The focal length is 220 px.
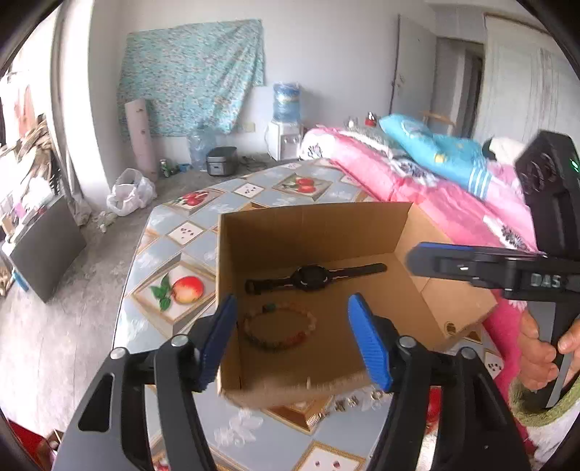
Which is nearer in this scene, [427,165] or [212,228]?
[212,228]

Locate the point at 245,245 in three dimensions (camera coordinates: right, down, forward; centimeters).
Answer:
(-6.3, 0.1, 31.2)

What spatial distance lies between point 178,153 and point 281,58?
1326 mm

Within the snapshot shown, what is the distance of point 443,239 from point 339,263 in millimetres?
176

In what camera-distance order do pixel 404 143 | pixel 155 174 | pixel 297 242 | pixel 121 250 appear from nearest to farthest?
pixel 297 242
pixel 404 143
pixel 121 250
pixel 155 174

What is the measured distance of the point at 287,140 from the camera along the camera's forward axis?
1.938 meters

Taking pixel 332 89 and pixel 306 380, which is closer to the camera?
pixel 306 380

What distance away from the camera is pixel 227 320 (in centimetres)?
9.6

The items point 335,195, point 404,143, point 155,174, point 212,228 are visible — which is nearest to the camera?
point 212,228

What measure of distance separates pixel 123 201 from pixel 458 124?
3.892 metres

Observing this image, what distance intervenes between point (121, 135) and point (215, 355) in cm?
218.7

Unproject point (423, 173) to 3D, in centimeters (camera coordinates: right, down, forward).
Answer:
(47.1, -25.2, 65.8)

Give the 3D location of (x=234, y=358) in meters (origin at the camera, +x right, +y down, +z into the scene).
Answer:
(-0.058, 0.121, 0.207)

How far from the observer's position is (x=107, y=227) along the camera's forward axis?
118.7cm

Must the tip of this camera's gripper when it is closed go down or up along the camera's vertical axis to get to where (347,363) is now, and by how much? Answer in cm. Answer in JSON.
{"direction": "down", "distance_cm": 11.1}

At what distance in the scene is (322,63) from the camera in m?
1.633

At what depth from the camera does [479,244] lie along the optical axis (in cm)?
36.2

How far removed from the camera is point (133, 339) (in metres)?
0.243

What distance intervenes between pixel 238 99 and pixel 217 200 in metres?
1.696

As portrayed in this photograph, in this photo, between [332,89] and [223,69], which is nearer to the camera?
[223,69]

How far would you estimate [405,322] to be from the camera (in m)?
0.278

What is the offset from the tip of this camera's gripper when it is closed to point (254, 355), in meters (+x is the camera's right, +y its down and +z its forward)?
(-0.043, 0.101, 0.113)

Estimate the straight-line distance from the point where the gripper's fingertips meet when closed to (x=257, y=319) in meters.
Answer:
0.170

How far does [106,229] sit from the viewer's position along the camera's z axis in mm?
1168

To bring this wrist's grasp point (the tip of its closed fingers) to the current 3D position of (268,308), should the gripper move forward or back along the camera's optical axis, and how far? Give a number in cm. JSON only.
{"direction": "forward", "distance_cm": 16.2}

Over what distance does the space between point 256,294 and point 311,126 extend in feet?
7.148

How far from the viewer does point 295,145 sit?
1.997 meters
